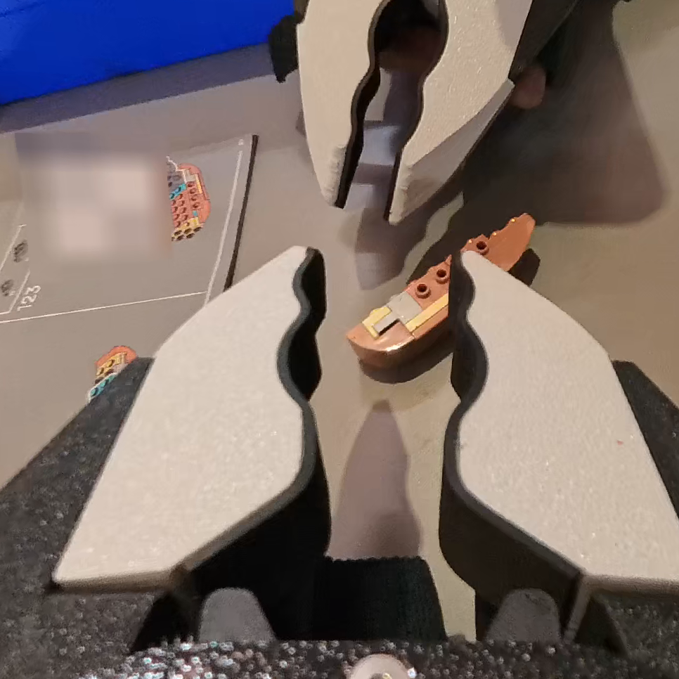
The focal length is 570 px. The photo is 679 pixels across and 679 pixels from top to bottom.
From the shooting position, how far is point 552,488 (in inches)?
2.78

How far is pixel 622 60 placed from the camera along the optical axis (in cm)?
22.5

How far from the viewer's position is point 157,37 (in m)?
0.314

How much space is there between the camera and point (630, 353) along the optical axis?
6.51 inches

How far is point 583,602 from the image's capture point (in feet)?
0.202

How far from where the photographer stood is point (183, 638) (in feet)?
0.225

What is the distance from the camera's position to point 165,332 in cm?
22.1

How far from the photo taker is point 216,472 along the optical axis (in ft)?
0.249

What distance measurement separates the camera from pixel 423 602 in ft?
0.498
